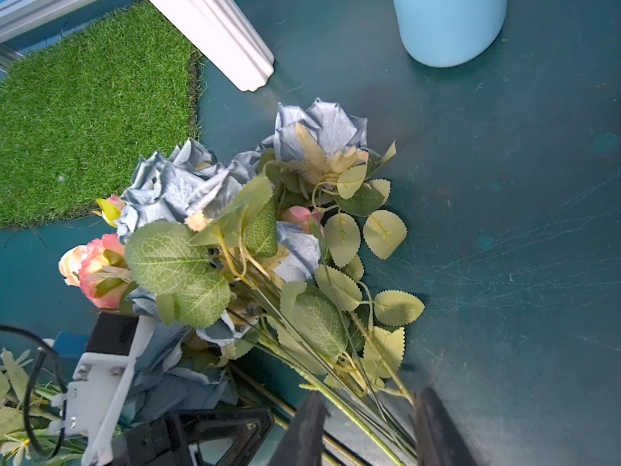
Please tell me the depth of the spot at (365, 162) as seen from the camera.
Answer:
Around 0.270 meters.
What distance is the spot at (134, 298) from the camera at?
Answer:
Around 0.252 meters.
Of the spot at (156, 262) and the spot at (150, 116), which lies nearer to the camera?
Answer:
The spot at (156, 262).
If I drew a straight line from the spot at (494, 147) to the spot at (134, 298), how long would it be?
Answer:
Around 0.307 meters.
